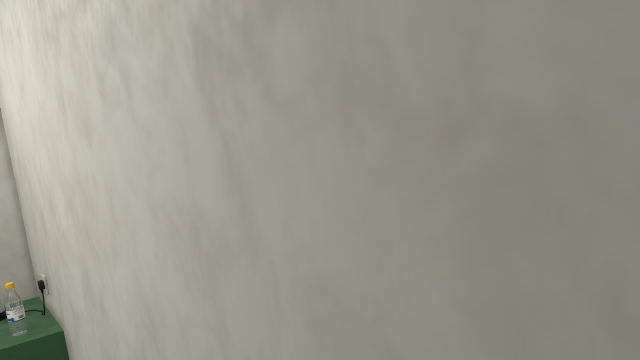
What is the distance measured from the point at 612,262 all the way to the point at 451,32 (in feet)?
0.55

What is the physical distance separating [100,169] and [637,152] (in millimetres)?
1178

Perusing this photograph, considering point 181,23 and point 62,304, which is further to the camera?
point 62,304

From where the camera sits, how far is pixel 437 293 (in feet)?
1.40

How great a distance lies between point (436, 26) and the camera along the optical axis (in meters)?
0.38

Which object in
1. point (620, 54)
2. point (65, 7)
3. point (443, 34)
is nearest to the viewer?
point (620, 54)

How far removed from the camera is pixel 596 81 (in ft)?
0.97

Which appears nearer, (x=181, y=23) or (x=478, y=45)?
(x=478, y=45)

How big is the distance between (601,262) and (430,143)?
13.8cm

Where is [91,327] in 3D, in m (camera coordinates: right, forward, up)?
(-0.701, 1.768, -0.452)

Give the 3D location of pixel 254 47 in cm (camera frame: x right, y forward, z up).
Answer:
(-6.7, 59.0, 13.6)

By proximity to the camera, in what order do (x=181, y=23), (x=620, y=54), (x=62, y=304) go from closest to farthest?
(x=620, y=54) → (x=181, y=23) → (x=62, y=304)

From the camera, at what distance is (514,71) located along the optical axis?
33.6 centimetres

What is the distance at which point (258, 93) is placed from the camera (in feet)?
1.97

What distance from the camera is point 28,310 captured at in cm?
266.9

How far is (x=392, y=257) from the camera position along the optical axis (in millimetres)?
464

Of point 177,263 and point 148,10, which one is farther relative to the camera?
point 177,263

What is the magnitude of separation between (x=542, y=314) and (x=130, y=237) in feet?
3.15

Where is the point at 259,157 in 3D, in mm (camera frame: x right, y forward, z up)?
(-66, 626, 24)

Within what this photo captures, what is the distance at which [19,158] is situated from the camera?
255.9 centimetres

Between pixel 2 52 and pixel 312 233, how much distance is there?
2296 mm

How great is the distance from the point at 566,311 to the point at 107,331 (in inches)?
57.32

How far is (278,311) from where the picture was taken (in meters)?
0.66
